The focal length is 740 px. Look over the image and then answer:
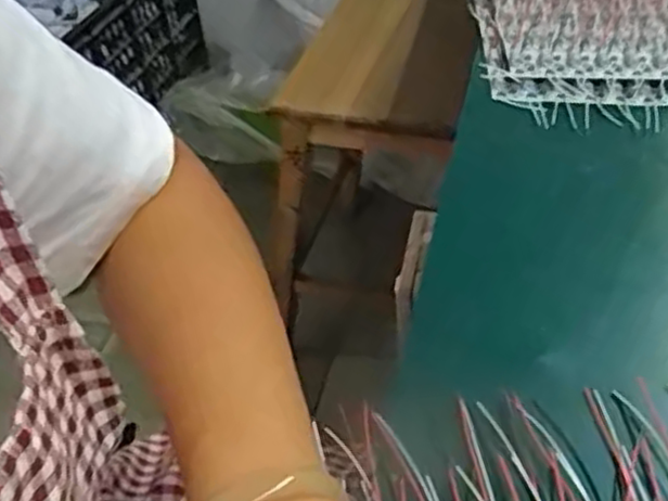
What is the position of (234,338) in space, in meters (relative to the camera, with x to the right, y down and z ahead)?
(-0.040, 0.038, 0.321)

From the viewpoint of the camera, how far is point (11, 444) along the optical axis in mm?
222

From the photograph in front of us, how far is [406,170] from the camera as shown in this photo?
4.697 ft

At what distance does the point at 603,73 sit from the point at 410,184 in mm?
897

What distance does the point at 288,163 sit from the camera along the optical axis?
100.4 centimetres

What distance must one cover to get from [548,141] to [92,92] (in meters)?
0.32

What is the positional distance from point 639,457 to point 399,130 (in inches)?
25.30

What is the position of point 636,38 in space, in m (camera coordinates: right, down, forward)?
(0.239, -0.168, 0.571)

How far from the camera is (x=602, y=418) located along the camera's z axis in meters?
0.34

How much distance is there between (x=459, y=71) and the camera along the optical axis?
1.22 m

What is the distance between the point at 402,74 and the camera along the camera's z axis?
54.39 inches

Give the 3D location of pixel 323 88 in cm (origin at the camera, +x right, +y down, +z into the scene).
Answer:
(-1.4, -33.3, 159.5)

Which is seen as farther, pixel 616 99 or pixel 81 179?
pixel 616 99

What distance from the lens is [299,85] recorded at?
5.409 ft

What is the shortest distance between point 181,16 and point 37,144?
4.645 feet

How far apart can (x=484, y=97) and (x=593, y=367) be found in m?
0.26

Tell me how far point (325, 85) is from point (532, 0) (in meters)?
1.00

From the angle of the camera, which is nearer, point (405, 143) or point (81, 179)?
point (81, 179)

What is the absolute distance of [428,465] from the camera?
1.068ft

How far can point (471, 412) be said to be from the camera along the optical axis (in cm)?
34.4

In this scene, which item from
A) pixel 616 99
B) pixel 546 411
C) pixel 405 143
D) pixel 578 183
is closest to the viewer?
pixel 546 411

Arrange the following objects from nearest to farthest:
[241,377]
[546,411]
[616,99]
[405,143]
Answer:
[241,377] → [546,411] → [616,99] → [405,143]

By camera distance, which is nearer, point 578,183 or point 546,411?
point 546,411
